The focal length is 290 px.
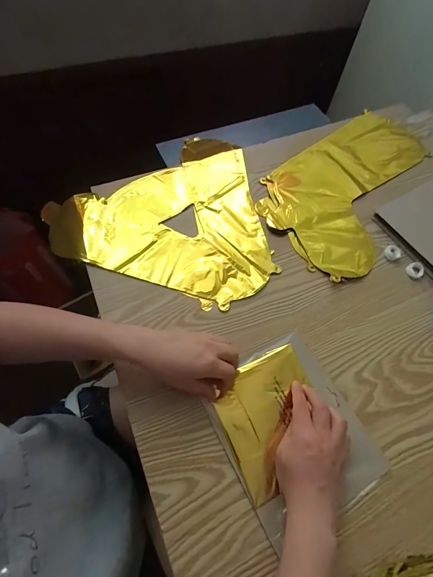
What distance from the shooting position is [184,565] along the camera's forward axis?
293 millimetres

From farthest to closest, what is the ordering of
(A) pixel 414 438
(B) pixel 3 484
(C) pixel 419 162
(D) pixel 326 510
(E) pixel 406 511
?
(C) pixel 419 162, (A) pixel 414 438, (E) pixel 406 511, (D) pixel 326 510, (B) pixel 3 484

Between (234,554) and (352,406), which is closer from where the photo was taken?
(234,554)

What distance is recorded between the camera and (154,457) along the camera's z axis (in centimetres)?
33.4

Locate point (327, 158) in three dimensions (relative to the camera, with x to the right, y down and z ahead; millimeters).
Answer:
(224, -262, 583)

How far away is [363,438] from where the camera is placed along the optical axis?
0.355m

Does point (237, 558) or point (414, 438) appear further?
point (414, 438)

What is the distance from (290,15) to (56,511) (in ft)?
4.874

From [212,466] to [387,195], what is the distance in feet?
1.779

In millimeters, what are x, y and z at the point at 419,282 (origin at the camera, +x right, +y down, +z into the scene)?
(326, -10, 464)

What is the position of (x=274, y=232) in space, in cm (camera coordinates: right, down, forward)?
(9.9, -9.4, 49.1)

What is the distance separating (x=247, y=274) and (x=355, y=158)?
1.186 feet

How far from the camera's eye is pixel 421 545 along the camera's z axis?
31.2 cm

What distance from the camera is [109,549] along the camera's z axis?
29.3 centimetres

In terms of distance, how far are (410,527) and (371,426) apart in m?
0.103

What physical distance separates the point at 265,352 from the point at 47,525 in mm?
282

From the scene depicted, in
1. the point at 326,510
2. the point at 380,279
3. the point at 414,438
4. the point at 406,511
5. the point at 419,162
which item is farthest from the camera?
the point at 419,162

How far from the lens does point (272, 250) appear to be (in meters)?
0.478

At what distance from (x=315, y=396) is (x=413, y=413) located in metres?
0.141

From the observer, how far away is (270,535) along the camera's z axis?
0.307 meters

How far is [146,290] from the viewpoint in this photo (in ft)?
1.415

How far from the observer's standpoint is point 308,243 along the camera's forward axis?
487 mm

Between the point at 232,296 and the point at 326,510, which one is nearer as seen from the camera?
the point at 326,510
